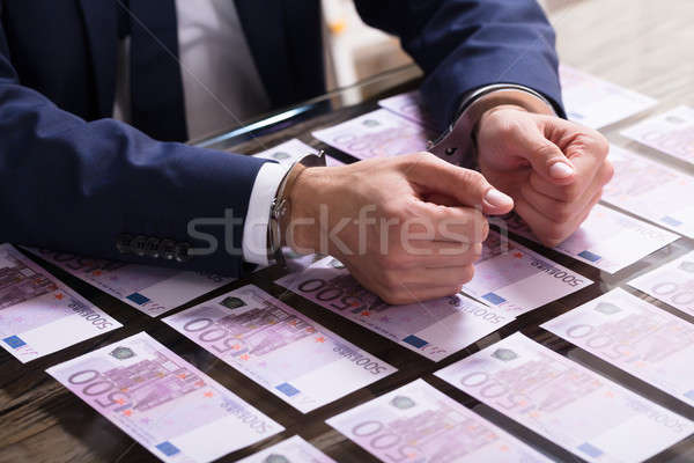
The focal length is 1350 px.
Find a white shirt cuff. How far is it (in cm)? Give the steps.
Pixel: (260, 212)
Edge pixels: (250, 262), (272, 162)
Span in pixels = sqrt((272 - 250)^2 + (262 - 162)^2) = 102 px
Actual span ≈ 7.0 cm
Distance from the camera = focal length * actual span / span in pixels = 1350 * 7.0 / 102 = 92.6 cm
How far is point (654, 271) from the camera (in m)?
0.903
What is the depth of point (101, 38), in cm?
111.9
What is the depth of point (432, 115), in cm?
110.8
